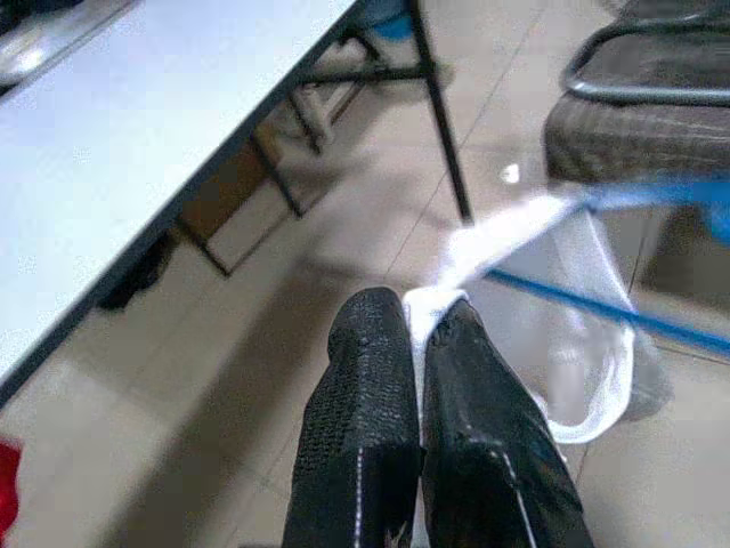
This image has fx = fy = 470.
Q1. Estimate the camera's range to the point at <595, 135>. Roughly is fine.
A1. About 73 cm

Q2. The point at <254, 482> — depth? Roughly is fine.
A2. About 98 cm

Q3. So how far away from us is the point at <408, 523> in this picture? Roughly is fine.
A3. About 6 cm

